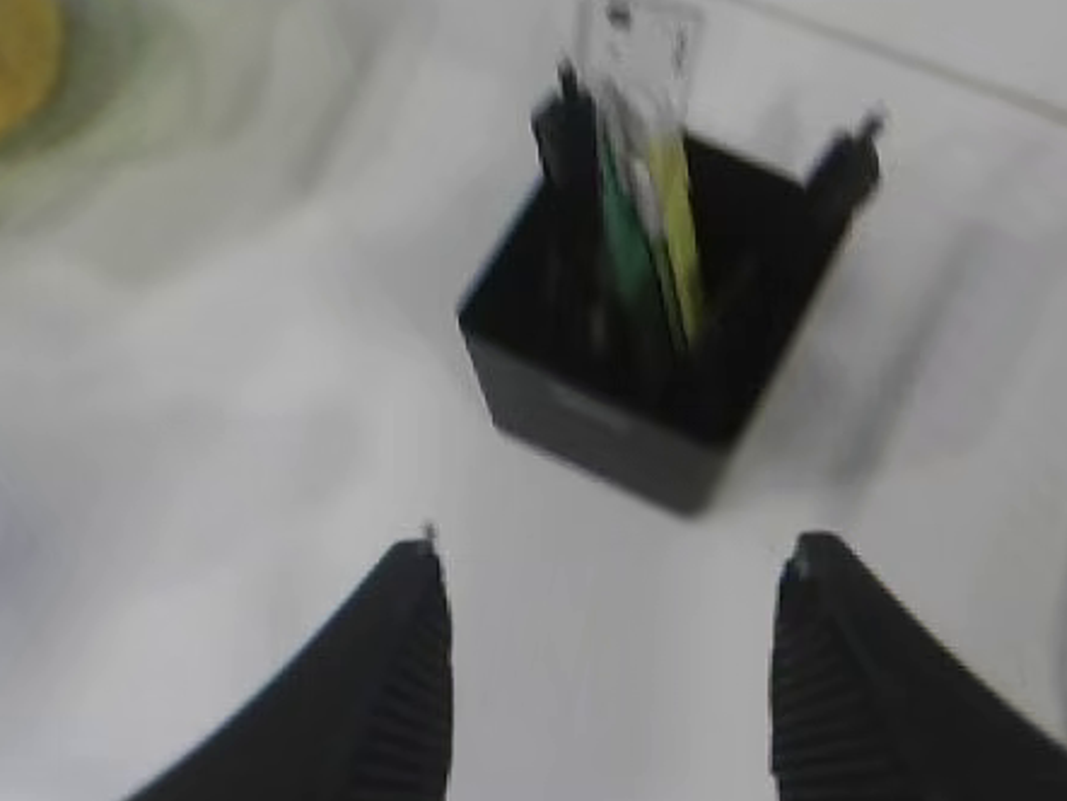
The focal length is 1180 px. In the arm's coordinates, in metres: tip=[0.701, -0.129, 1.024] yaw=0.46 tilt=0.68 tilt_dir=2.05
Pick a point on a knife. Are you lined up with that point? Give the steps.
Knife: at (648, 235)
Spot straight below the gripper: (606, 610)
Offset right in the picture ≈ 0.011 m
Offset up in the picture ≈ 0.093 m
Picture right, in the arm's axes = (cos(yaw), sin(yaw)) = (cos(0.46), sin(0.46)) = (0.896, 0.444)
Picture up, in the arm's axes = (-sin(yaw), cos(yaw)) = (-0.444, 0.896)
Move = offset right * picture right + offset up * picture up = 0.011 * (0.896, 0.444) + 0.093 * (-0.444, 0.896) = (-0.031, 0.088) m
New position = tip + move = (0.701, -0.129) + (-0.031, 0.088) = (0.670, -0.041) m
Length of the move = sqrt((-0.031)^2 + 0.088^2) = 0.093 m
Lined up (within 0.02 m)? 0.093 >= 0.02, so no
